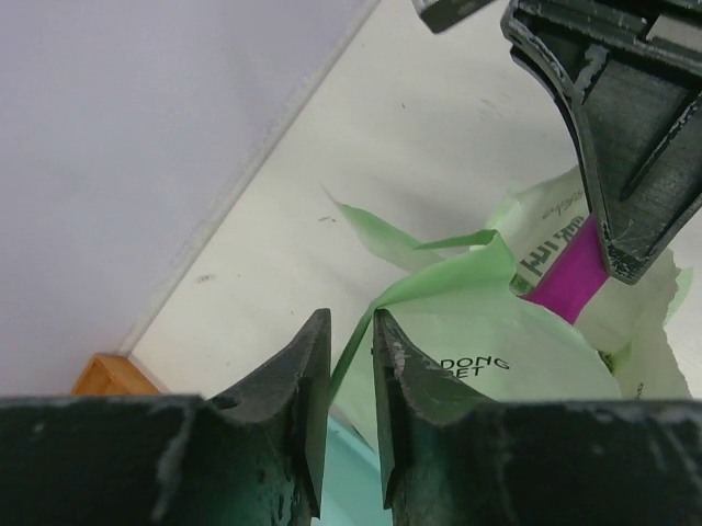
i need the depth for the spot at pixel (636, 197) 17.1 cm
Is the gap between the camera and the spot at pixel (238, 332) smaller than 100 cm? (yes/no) yes
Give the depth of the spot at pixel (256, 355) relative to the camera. 51.8 cm
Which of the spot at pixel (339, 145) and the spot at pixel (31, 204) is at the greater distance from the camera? the spot at pixel (339, 145)
